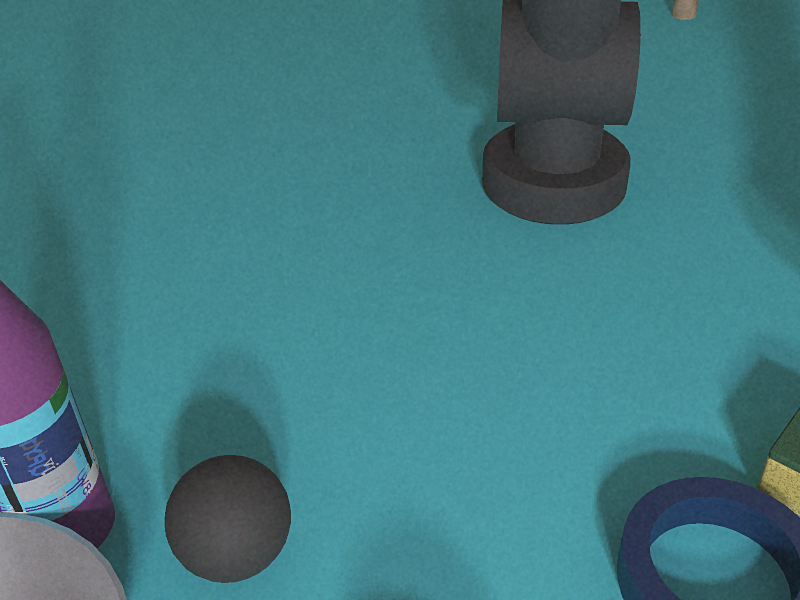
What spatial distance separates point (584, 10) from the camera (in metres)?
0.63

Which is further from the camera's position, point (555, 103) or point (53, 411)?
point (555, 103)

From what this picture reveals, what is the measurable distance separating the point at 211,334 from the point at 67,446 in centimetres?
19.6

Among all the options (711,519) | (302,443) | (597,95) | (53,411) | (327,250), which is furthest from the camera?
(327,250)

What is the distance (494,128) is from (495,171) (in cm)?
13.7

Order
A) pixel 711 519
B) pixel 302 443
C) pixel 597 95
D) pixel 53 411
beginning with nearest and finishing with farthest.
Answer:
1. pixel 53 411
2. pixel 711 519
3. pixel 302 443
4. pixel 597 95

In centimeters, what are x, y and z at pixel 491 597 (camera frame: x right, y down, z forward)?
(4.9, 15.8, 48.0)

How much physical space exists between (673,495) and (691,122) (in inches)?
18.92

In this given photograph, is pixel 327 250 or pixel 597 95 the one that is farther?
pixel 327 250

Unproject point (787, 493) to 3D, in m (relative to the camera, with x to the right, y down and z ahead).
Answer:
(0.219, 0.109, 0.510)

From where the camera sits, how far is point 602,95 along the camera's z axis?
2.227 ft

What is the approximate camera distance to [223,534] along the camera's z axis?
45.2 centimetres

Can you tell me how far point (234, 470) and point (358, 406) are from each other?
13.8 centimetres

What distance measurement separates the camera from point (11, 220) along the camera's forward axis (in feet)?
2.53

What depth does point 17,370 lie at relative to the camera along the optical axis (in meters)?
0.42

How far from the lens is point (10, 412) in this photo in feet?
1.40

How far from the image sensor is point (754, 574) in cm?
48.6

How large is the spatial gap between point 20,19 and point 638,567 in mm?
1006

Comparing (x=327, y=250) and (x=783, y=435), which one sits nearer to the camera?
(x=783, y=435)

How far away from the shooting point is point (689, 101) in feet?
2.96

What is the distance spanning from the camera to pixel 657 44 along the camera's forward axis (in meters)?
1.01

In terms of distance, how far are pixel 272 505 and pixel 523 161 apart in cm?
39.6

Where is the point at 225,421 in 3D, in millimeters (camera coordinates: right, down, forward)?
(-113, 79, 585)
